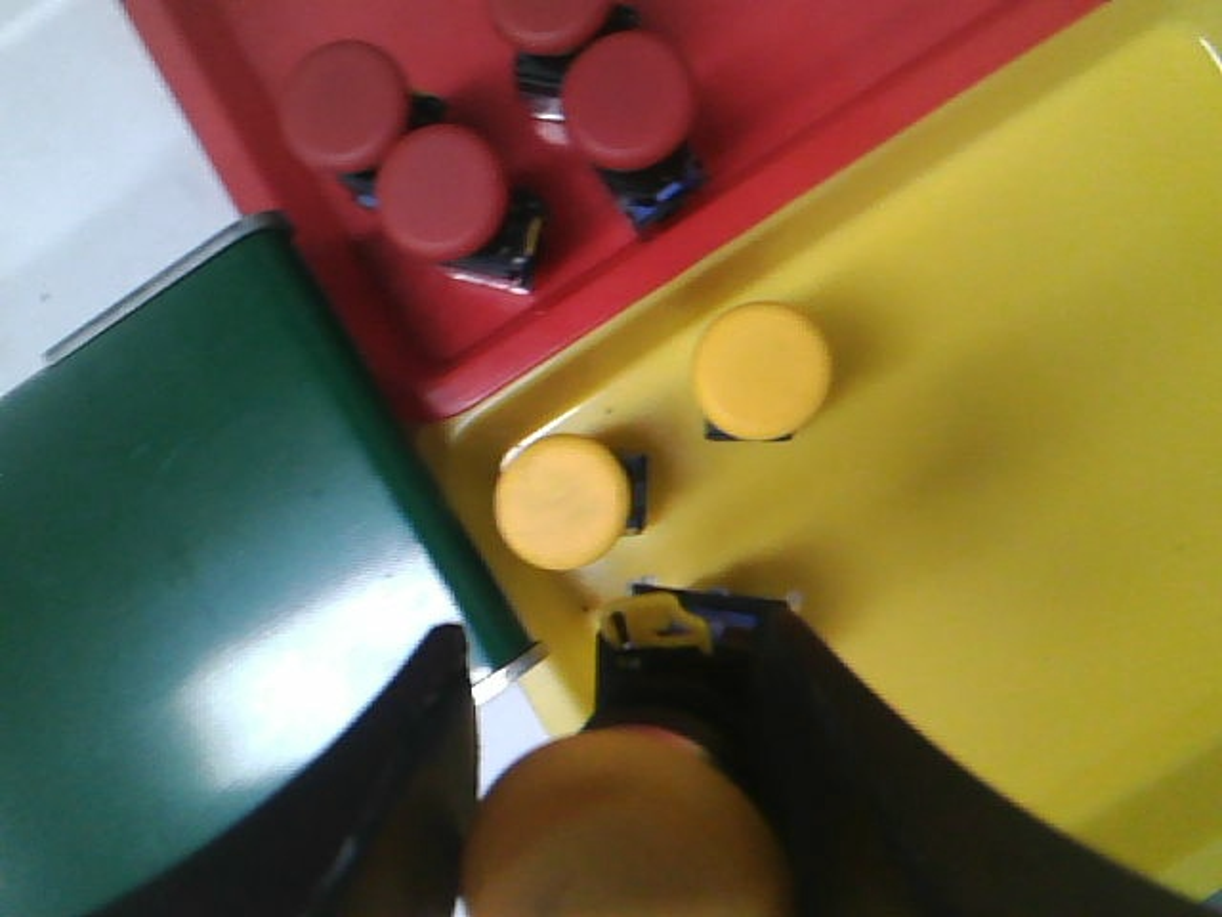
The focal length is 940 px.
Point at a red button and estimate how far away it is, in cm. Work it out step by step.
Pixel: (631, 96)
Endpoints: (567, 121), (690, 80)
Apparent span = √((690 - 567)² + (121 - 80)²) = 130 px
Physical span ≈ 3.6 cm
Depth = focal length × physical span / apparent span = 940 × 3.6 / 130 = 26.0 cm
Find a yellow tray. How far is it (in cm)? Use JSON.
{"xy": [990, 520], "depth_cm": 32.3}
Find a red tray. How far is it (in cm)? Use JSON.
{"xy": [804, 81], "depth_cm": 33.2}
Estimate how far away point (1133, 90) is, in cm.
32.2
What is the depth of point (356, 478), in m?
0.274
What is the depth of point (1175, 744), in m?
0.316
